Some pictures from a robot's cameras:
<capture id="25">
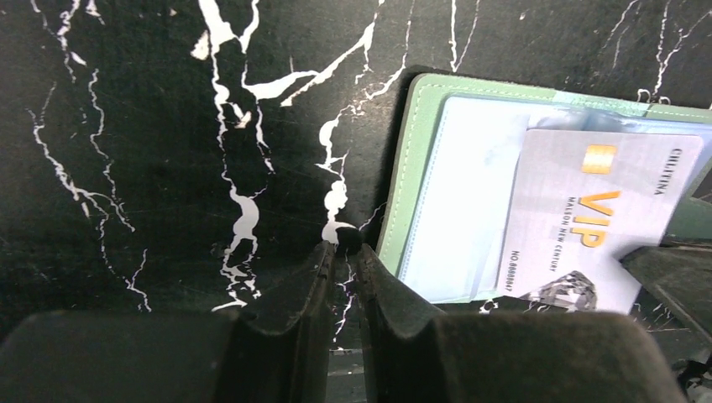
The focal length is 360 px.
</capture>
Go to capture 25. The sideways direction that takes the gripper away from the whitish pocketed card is left.
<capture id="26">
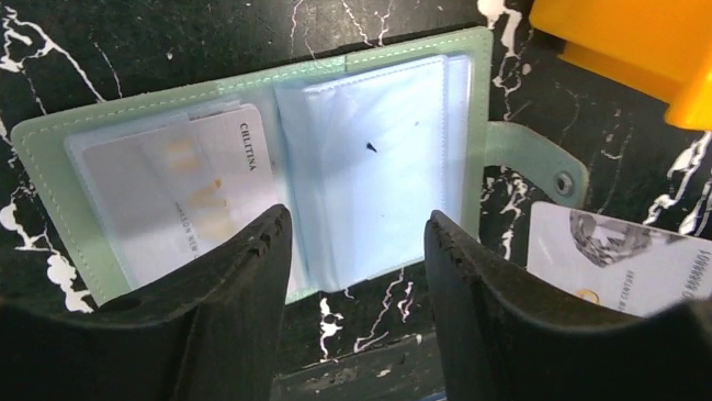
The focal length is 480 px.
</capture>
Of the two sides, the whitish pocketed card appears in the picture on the right.
